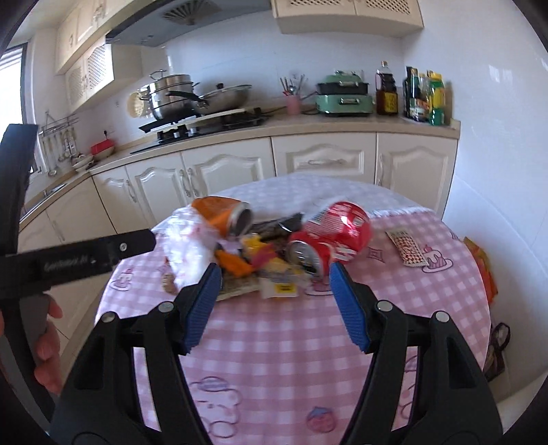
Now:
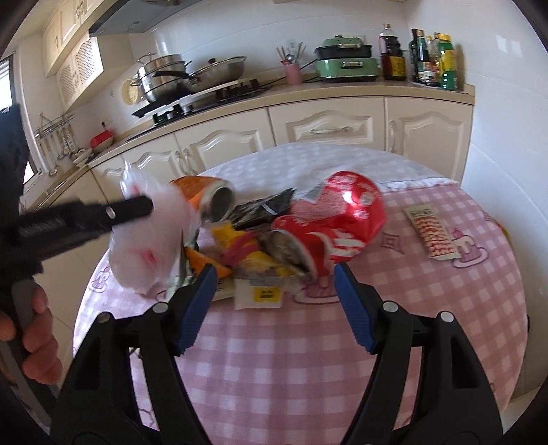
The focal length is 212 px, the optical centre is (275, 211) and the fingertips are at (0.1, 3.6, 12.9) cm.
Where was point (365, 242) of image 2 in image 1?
[356, 252]
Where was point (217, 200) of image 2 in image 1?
[240, 218]
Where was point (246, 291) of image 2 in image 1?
[269, 285]
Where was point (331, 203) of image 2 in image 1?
[332, 225]
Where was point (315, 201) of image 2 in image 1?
[320, 223]
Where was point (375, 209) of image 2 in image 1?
[364, 230]
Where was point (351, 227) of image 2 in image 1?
[347, 241]
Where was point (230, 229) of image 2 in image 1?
[256, 240]
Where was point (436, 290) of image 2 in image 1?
[409, 286]
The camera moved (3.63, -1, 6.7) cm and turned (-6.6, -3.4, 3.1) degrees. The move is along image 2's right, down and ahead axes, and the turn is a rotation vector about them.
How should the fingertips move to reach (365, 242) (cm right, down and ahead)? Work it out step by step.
Match in image 1: (356, 252)
Lens distortion: small
Without the rotation = (356, 252) rotated by (6.6, 3.4, -3.1) degrees = (371, 223)
Shift in y = 223 - 242 = -19 px
Pixels from centre = 223 - 211 = 12 px
Depth = (focal length * move down - pixels from centre * move ahead) / shift = (212 * (-1) - 12 * 6.7) / (-19) = (-212 - 80.4) / (-19) = -292.4 / (-19) = 15.4 cm
Right of the camera: about 7.1 cm
Down from the camera: about 2.5 cm
Offset = (right, down, depth) - fingertips = (7.1, 2.5, 15.4) - (0.1, 3.6, 12.9) = (7.0, -1.1, 2.5) cm
Between the fingers? no
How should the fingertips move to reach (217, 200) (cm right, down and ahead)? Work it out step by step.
Match in image 1: (240, 218)
Lens distortion: small
Without the rotation = (240, 218) rotated by (6.6, 3.4, -3.1) degrees = (253, 195)
Shift in x = 253 - 217 = 36 px
Pixels from centre = 253 - 275 = -22 px
Depth = (focal length * move right - pixels from centre * move ahead) / shift = (212 * 3.63 - (-22) * 6.7) / 36 = (769.56 - (-147.4)) / 36 = 916.96 / 36 = 25.5 cm
Right of the camera = (x - centre x) * depth / focal length = (217 - 275) * 25.5 / 212 = -7.0 cm
Down from the camera = (y - centre y) * depth / focal length = (200 - 211) * 25.5 / 212 = -1.3 cm
Offset = (right, down, depth) - fingertips = (-7.0, -1.3, 25.5) - (0.1, 3.6, 12.9) = (-7.1, -4.9, 12.6) cm
Between the fingers? no
